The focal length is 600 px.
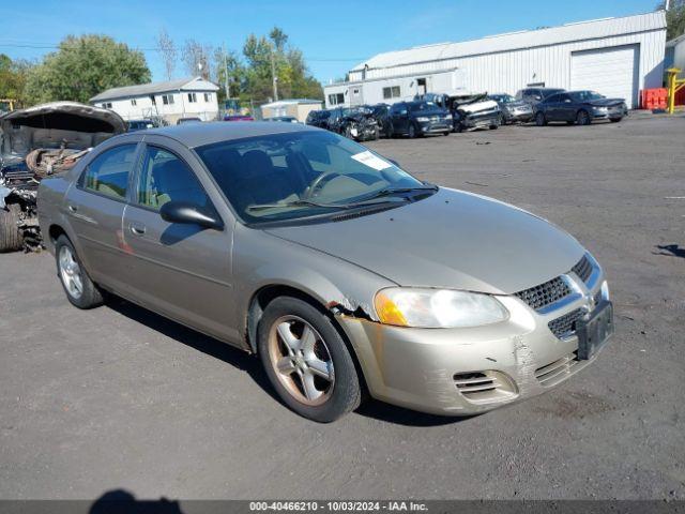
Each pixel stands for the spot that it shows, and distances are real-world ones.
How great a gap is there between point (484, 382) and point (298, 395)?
110 cm

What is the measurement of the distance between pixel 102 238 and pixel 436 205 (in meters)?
2.62

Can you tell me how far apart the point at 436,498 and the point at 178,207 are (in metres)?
2.15

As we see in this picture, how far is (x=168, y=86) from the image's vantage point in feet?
211

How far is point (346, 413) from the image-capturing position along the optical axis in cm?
321

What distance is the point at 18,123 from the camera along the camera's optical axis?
8.41 meters

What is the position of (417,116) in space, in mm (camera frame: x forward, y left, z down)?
(26109, -3272, -6104)

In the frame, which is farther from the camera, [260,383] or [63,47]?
[63,47]

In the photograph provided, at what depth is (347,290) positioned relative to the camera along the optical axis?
9.71ft

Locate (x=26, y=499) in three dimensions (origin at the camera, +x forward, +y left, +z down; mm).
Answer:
(2893, 1520, 1165)

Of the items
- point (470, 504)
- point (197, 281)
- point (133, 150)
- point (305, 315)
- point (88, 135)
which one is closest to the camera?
point (470, 504)

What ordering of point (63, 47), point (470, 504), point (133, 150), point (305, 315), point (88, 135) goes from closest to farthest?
1. point (470, 504)
2. point (305, 315)
3. point (133, 150)
4. point (88, 135)
5. point (63, 47)

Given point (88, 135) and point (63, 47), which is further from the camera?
point (63, 47)

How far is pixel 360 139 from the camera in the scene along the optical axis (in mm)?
27391

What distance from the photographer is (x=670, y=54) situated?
48531mm

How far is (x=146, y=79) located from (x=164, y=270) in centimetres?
7947

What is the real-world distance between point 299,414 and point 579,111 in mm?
25651

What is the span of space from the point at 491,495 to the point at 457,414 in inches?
15.8

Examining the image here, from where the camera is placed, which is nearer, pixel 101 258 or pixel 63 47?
pixel 101 258

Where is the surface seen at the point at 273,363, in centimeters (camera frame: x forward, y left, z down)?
(350, 40, 62)

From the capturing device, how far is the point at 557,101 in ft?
87.7

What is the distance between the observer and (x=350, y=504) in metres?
2.69

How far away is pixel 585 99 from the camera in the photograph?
25688 millimetres
